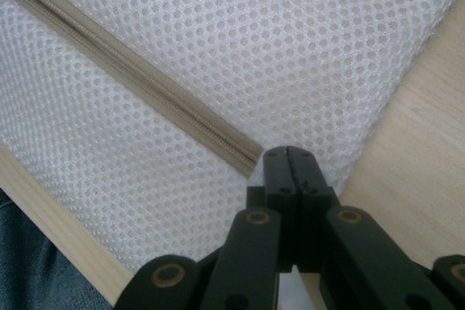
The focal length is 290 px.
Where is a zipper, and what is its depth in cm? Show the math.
Position in the image: (153, 86)
Edges: (128, 87), (146, 62)
Apparent size = sqrt((146 - 128)^2 + (87 - 62)^2) = 31 px
Physical size ≈ 1.3 cm
Distance = focal length * physical size / apparent size = 290 * 1.3 / 31 = 12.2 cm
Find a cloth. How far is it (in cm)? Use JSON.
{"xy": [33, 280], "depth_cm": 18.5}
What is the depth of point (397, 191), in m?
0.100
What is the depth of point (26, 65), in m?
0.126
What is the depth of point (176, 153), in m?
0.112
